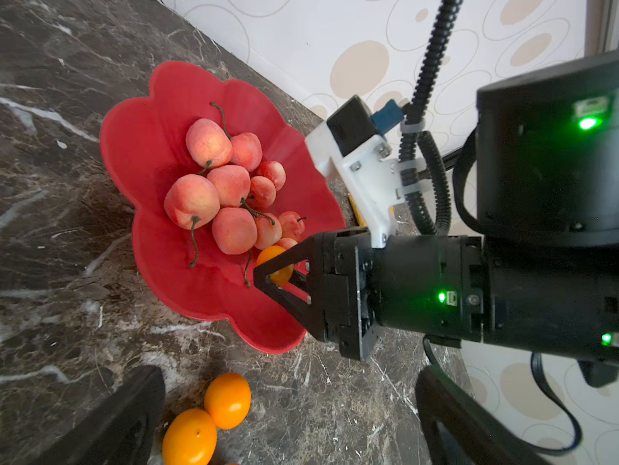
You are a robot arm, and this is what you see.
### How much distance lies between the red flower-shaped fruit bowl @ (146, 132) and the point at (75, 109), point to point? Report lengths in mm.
Roughly 63 mm

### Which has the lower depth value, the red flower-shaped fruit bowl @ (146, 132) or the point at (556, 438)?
The red flower-shaped fruit bowl @ (146, 132)

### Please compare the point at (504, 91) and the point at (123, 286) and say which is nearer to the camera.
The point at (504, 91)

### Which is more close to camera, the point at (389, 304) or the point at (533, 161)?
The point at (533, 161)

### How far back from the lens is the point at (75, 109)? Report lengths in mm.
Roughly 188 mm

